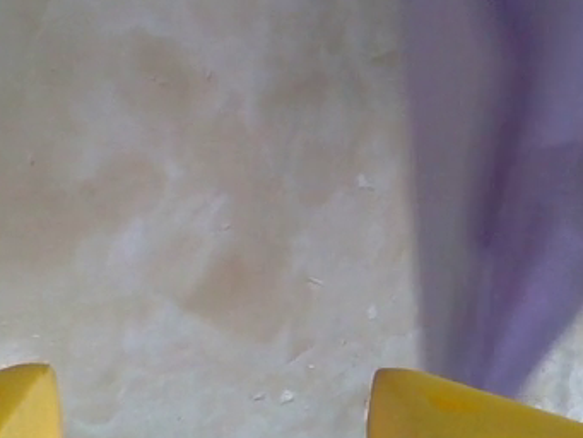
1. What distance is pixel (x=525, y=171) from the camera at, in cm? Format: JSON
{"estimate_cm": 18.3}
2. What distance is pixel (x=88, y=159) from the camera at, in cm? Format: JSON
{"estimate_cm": 15.4}
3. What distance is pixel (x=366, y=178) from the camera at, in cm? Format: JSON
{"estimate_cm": 25.4}
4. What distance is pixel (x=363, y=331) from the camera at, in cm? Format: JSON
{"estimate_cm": 27.2}
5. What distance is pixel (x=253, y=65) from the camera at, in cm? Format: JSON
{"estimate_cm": 19.4}
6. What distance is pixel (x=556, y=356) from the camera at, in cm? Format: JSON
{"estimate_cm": 48.7}
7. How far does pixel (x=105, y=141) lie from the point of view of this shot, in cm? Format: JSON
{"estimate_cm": 15.7}
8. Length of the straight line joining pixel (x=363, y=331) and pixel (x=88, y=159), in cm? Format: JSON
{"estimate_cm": 15.1}
